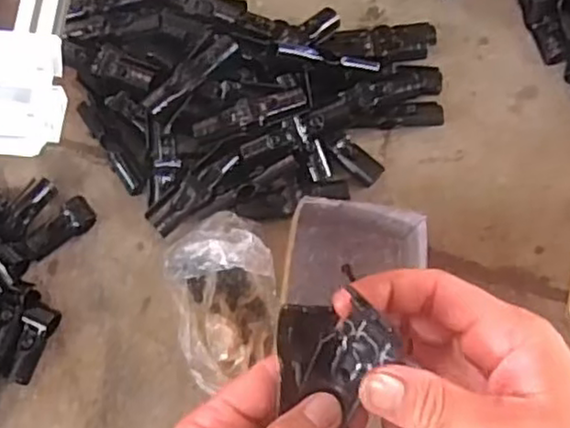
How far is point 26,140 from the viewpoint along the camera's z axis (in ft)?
1.917

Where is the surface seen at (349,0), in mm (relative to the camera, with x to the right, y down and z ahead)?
(87, -290, 903)

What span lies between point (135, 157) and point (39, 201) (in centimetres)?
12.2

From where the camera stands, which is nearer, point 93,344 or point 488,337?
point 488,337

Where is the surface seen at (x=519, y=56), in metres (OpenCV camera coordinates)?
(0.305, -0.207, 0.897)

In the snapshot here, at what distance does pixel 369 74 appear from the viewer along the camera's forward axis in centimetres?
81.9

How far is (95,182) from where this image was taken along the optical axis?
2.588 feet

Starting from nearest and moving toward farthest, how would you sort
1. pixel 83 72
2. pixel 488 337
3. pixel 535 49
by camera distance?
1. pixel 488 337
2. pixel 83 72
3. pixel 535 49

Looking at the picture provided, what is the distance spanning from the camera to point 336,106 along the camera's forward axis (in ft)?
2.564

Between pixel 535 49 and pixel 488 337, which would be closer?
pixel 488 337

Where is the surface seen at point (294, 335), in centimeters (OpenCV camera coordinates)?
(0.4, 6.1, 34.5)

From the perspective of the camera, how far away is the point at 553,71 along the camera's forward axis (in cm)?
88.6

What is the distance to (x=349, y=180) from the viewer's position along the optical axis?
0.794 m

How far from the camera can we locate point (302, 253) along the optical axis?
778mm

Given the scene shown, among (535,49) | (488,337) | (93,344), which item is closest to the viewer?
(488,337)

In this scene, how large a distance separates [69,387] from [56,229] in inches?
6.76

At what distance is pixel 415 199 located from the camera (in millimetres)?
818

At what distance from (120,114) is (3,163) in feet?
0.506

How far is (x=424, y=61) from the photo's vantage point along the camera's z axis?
0.865 m

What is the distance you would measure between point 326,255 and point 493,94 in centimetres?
31.3

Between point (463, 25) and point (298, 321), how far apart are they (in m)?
0.684

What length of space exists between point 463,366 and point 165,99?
502 mm

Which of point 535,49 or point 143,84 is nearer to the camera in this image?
point 143,84
